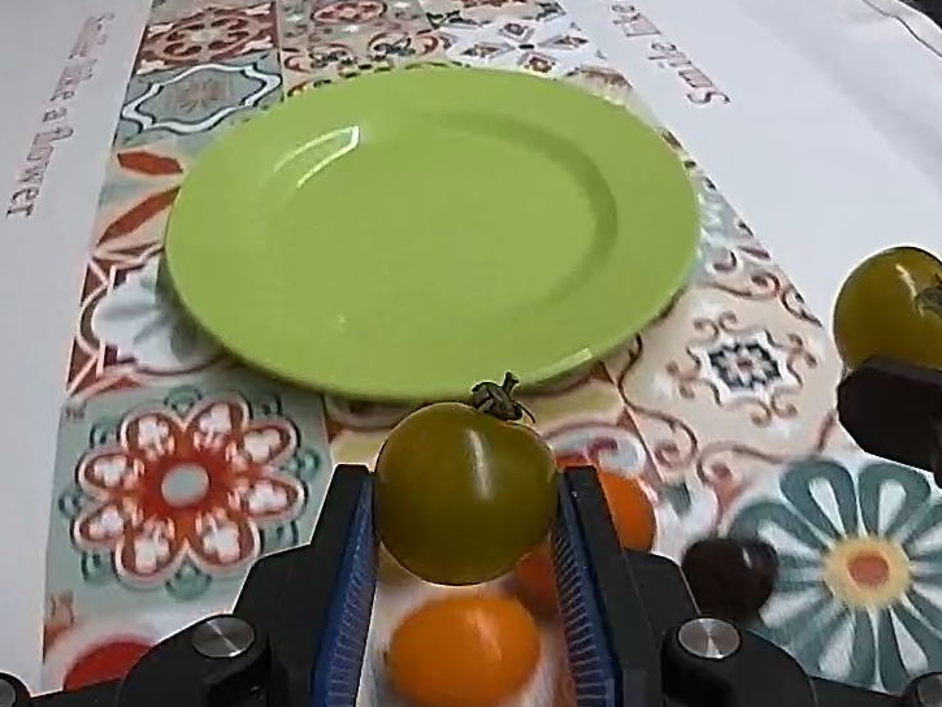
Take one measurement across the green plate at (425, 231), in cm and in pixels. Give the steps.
Real span: about 21.3 cm
Edges: (168, 273), (693, 192)
Span in the image = sqrt((693 - 168)^2 + (273 - 192)^2) = 531 px
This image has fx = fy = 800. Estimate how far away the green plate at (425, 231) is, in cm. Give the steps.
Depth = focal length * real span / span in the image = 800 * 21.3 / 531 = 32.1 cm
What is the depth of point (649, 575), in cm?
9.3
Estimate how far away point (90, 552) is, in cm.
22.3
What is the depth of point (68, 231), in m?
0.35
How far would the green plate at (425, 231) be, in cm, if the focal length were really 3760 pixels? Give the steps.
Depth = focal length * real span / span in the image = 3760 * 21.3 / 531 = 150.8 cm
